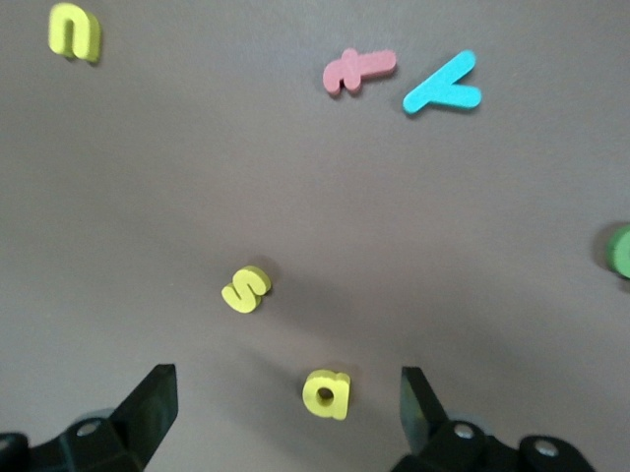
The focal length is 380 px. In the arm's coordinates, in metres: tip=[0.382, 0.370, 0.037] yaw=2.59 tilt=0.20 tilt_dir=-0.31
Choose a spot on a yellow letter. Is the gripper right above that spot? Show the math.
Yellow letter: pixel (331, 405)
Where the gripper would land: (313, 333)
Offset right in the image ≈ 0.011 m
Offset up in the image ≈ -0.038 m
Image right, in the arm's axes = (cos(yaw), sin(yaw)) = (cos(2.59), sin(2.59)) = (-0.852, 0.524)
Image up, in the arm's axes = (-sin(yaw), cos(yaw)) = (-0.524, -0.852)
Move = offset right × image right + offset up × image up = 0.011 × (-0.852, 0.524) + (-0.038) × (-0.524, -0.852) = (0.011, 0.038) m
Target = tip + move = (0.382, 0.370) + (0.011, 0.038) = (0.393, 0.408) m
Length of the move = √(0.011² + 0.038²) = 0.040 m
Lined up (within 0.02 m)? 0.040 ≥ 0.02, so no
